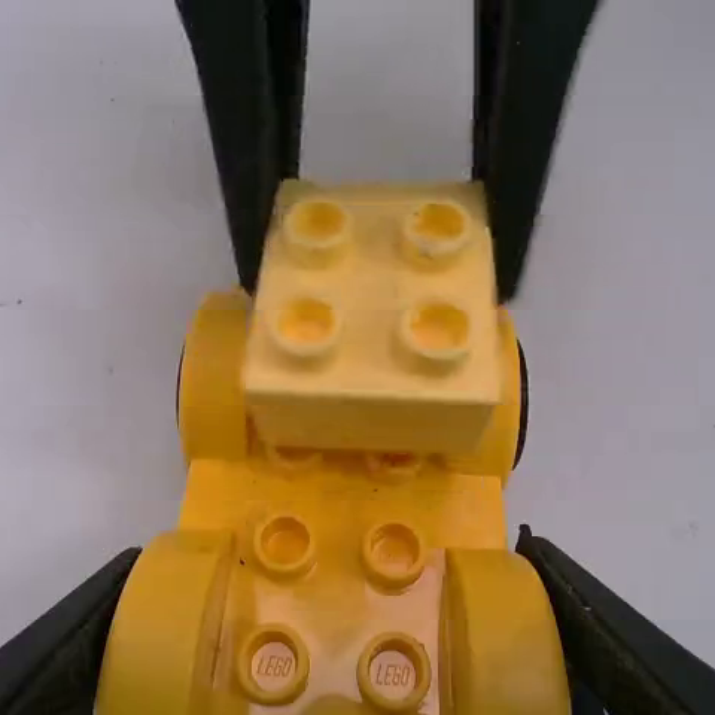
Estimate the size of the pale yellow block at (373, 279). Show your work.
Actual size: about 3.9 cm
Endpoints: (370, 450), (375, 184)
Apparent size = sqrt((375 - 370)^2 + (450 - 184)^2) = 266 px
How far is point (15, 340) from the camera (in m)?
0.137
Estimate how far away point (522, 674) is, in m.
0.068
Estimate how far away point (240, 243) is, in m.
0.087
